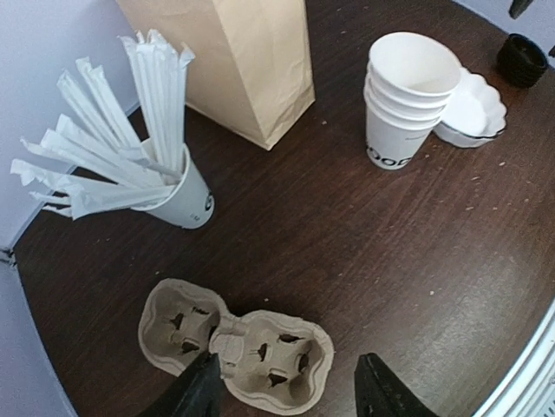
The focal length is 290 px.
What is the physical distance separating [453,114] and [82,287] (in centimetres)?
62.1

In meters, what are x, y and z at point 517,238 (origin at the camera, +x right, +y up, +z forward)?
(0.310, -0.029, 0.306)

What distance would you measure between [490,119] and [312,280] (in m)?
0.358

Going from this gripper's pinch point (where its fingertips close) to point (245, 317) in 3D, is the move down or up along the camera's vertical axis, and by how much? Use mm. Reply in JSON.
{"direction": "down", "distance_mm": 50}

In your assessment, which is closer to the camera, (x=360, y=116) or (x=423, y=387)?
(x=423, y=387)

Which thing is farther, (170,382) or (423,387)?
(170,382)

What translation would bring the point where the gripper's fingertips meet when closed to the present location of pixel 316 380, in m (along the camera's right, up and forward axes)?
(0.029, -0.102, 0.155)

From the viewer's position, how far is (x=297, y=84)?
0.333 m

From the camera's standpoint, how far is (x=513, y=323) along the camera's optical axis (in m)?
0.272

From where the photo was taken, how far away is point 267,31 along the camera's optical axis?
24.5cm

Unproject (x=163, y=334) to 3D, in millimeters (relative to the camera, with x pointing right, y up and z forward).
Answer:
(-147, -142, 312)

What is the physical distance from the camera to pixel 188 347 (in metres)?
0.318

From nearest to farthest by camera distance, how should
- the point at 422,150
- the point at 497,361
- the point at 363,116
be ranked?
the point at 497,361 → the point at 422,150 → the point at 363,116

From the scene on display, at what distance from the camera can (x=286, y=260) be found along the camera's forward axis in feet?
1.125

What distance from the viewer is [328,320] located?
31.3 centimetres

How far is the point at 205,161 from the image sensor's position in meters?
0.405

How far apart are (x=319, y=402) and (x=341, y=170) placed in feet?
0.934

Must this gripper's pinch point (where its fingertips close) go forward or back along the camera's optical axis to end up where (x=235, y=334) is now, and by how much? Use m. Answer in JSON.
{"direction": "forward", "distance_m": 0.191}

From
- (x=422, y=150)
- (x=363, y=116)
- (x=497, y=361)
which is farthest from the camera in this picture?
(x=363, y=116)

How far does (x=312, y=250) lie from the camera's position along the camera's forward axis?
34.2cm

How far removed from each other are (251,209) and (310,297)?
13.2 centimetres

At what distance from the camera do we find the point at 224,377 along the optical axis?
0.267 meters

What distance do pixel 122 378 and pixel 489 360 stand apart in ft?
1.558

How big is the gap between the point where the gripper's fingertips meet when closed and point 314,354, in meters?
0.208

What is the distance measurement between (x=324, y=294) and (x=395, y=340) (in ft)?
0.323

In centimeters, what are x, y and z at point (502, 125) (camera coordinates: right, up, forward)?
(30.4, 12.8, 31.7)
